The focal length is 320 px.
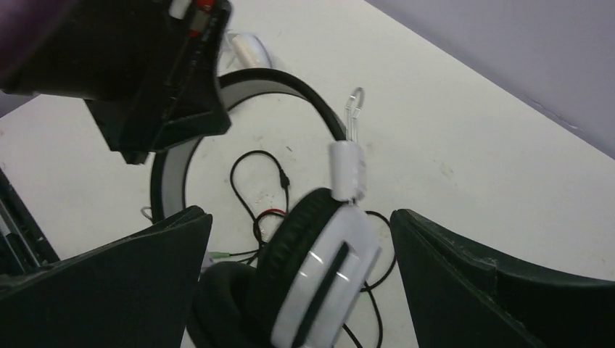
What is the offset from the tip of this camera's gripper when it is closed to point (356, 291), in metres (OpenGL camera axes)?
(0.029, -0.042, -0.012)

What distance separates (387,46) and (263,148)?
0.32m

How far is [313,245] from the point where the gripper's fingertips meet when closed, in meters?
0.02

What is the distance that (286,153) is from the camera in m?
0.50

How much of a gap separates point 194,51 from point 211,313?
5.45 inches

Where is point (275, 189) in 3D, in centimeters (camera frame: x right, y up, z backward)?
(-4.5, -2.4, -47.5)

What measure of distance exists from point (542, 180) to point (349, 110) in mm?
318

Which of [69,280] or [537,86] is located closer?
[69,280]

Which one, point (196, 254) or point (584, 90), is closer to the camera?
point (196, 254)

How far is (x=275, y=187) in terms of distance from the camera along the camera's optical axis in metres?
0.48

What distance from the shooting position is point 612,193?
469mm

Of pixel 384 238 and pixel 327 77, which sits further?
pixel 327 77

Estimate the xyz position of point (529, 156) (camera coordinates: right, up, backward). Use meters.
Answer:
(0.358, 0.027, -0.496)

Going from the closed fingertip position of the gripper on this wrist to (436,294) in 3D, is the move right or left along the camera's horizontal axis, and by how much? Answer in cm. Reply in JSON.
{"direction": "right", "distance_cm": 4.3}

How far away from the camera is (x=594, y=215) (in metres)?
0.46

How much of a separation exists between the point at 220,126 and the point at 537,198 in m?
0.48

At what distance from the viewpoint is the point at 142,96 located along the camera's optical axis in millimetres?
148

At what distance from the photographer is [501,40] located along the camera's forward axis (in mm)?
509

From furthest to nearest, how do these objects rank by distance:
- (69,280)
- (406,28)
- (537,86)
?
(406,28) → (537,86) → (69,280)

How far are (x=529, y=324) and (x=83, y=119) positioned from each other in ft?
2.10

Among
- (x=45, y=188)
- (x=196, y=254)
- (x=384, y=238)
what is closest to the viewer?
(x=196, y=254)

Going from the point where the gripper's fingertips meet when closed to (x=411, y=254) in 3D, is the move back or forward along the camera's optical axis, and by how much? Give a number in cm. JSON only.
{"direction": "back", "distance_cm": 3.3}

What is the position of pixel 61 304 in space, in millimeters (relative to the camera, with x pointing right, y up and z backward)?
(-45, -24, -58)

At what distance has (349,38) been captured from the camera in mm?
603

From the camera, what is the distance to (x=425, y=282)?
0.342ft

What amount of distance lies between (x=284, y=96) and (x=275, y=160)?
0.13 meters

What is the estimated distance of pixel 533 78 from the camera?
512 mm
